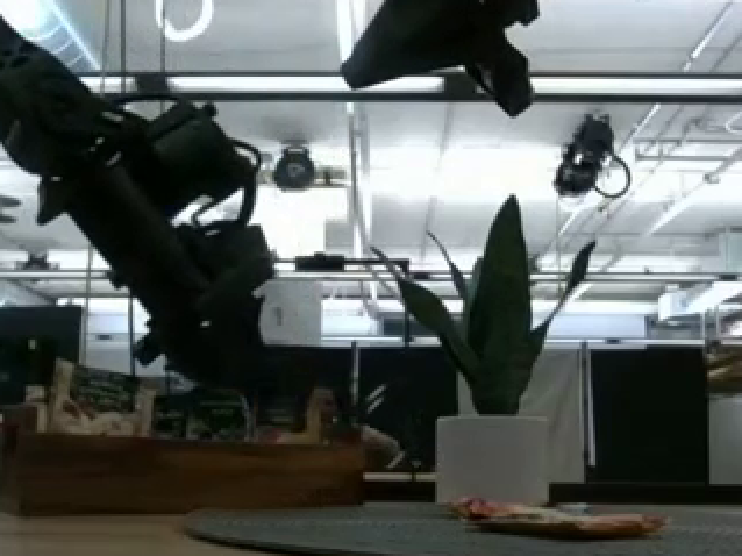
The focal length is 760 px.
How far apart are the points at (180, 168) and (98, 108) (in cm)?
6.9
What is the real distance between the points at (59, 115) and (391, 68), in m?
0.24
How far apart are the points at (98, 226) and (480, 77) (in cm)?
28.2
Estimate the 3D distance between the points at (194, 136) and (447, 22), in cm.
25.5
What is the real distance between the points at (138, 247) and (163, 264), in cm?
2.1
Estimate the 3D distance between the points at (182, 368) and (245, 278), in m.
0.13
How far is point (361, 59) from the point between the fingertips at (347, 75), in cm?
1.3
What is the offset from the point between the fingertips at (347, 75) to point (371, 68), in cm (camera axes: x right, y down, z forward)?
1.3, -0.1, -0.7
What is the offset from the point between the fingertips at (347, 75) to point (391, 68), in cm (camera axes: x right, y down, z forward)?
2.4, -0.2, -0.5
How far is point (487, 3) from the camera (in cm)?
41.1
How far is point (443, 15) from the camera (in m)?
0.38
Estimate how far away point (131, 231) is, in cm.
54.1
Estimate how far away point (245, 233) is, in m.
0.59
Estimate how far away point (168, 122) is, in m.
0.58
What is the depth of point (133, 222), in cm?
54.1
